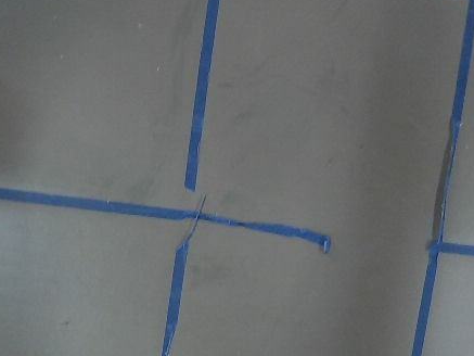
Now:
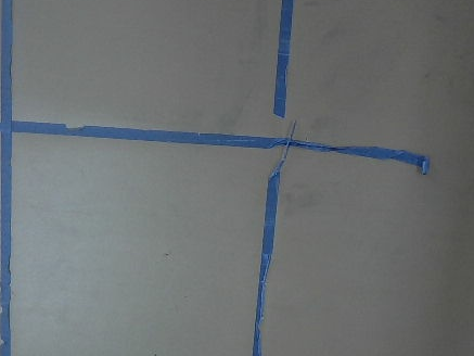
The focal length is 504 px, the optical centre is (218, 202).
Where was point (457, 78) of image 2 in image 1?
[357, 165]
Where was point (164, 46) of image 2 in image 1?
[77, 112]
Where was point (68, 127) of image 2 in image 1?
out of view
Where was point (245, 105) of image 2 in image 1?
[156, 177]
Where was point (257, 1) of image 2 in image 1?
[173, 77]
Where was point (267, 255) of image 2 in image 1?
[171, 327]
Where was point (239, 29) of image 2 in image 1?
[154, 103]
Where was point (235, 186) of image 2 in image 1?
[143, 256]
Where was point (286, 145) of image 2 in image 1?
[196, 218]
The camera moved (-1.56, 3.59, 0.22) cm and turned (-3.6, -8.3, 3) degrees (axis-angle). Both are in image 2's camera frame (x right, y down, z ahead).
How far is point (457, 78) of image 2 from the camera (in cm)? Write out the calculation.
Same point in image 1: (357, 165)
Lens distortion: small
Corrected for the turn = (357, 165) rotated by (3.6, 8.3, -3) degrees = (438, 120)
Disparity in y = 120 - 78 = 42 px
Pixels from centre = 120 - 202 = -82 px
Depth = (focal length · move down - pixels from centre · move ahead) / disparity = (504 · 3.59 - (-82) · 0.22) / 42 = (1809.36 - (-18.04)) / 42 = 1827.4 / 42 = 43.5 cm
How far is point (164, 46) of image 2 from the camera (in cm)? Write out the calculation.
Same point in image 1: (77, 112)
Lens distortion: small
Corrected for the turn = (77, 112) rotated by (3.6, 8.3, -3) degrees = (147, 88)
Disparity in y = 88 - 46 = 42 px
Pixels from centre = 88 - 202 = -114 px
Depth = (focal length · move down - pixels from centre · move ahead) / disparity = (504 · 3.59 - (-114) · 0.22) / 42 = (1809.36 - (-25.08)) / 42 = 1834.44 / 42 = 43.7 cm
